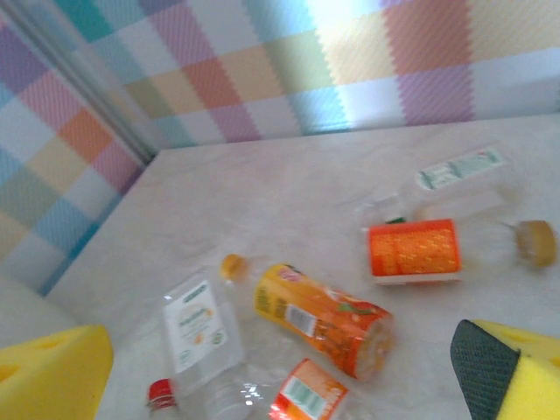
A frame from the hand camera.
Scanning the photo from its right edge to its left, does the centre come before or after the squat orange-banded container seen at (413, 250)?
after

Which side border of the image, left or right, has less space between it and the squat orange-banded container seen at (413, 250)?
right

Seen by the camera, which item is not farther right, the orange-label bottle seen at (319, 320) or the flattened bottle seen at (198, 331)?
the flattened bottle

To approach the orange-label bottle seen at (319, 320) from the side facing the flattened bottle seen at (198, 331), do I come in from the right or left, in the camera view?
left

